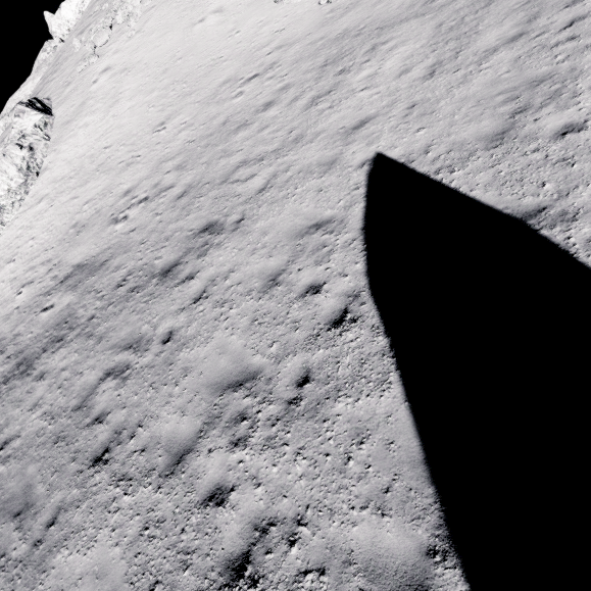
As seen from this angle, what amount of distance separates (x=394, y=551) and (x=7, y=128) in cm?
3850

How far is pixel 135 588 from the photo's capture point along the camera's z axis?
504 centimetres

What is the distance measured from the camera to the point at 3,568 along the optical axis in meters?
6.45

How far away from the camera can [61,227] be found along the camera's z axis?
16443 millimetres

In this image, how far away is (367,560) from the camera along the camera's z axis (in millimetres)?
4008

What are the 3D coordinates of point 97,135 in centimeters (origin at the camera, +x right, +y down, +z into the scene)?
(-1195, -968, 1950)

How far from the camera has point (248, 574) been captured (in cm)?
448

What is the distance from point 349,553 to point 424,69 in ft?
39.6

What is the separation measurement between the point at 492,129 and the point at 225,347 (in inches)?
302

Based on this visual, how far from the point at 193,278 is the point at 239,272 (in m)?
1.65

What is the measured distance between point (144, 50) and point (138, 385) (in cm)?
2317

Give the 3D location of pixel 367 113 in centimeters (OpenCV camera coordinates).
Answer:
(221, -557, 995)

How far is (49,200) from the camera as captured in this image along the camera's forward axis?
18791 mm

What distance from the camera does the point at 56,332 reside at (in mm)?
11262

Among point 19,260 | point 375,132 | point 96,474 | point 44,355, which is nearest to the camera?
point 96,474

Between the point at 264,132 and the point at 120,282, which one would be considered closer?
the point at 120,282

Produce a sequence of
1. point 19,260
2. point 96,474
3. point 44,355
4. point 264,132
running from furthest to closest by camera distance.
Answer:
point 19,260, point 264,132, point 44,355, point 96,474

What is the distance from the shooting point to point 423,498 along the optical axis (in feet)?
13.5

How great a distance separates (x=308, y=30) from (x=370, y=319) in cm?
1536

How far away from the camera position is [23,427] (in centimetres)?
906

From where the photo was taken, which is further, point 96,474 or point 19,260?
point 19,260

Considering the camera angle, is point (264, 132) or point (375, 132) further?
point (264, 132)

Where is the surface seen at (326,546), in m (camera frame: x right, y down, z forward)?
(0.40, 3.25, 4.28)
